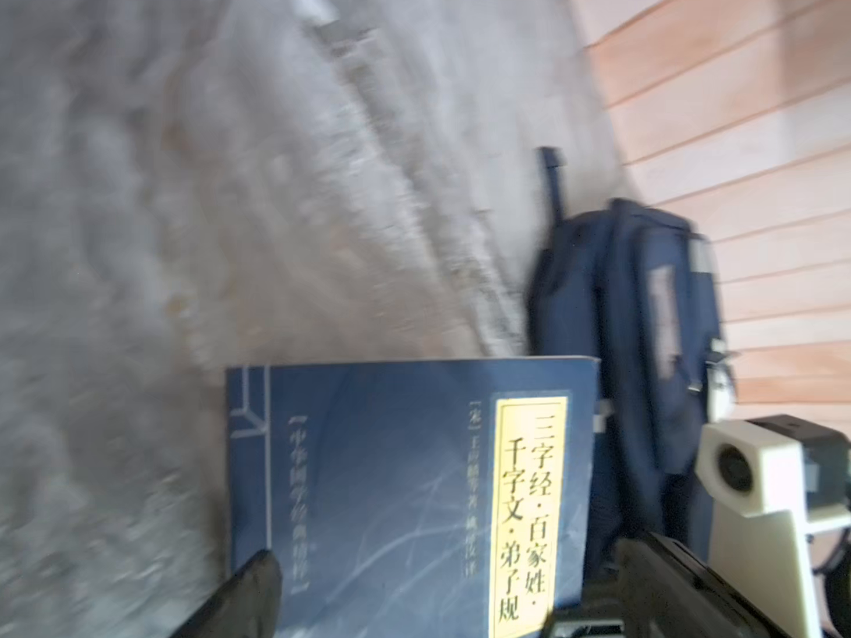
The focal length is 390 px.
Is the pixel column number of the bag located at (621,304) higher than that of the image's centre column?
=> yes
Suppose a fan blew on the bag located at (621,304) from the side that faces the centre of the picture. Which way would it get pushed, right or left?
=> right
